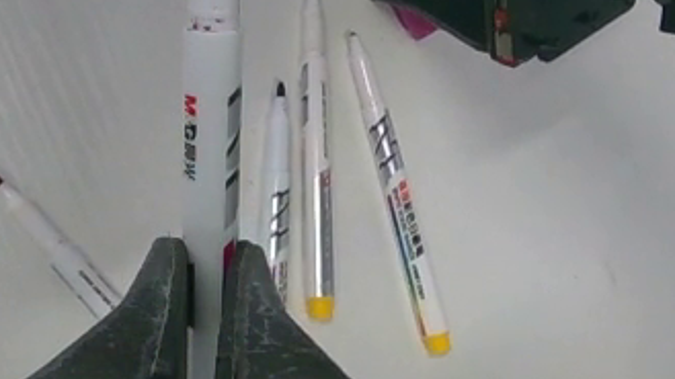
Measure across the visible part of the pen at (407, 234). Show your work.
Actual size: about 13.0 cm
Edges: (355, 33), (439, 355)
Size in the image = sqrt((439 - 355)^2 + (355 - 33)^2) = 333 px
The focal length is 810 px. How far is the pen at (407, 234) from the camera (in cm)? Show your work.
Distance from the camera = focal length * actual size / size in the image = 810 * 13.0 / 333 = 31.6 cm
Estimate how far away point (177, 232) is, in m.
0.29
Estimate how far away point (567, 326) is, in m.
0.34
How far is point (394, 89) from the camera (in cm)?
32.8
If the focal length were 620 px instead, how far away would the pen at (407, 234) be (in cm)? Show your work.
Distance from the camera = focal length * actual size / size in the image = 620 * 13.0 / 333 = 24.2 cm
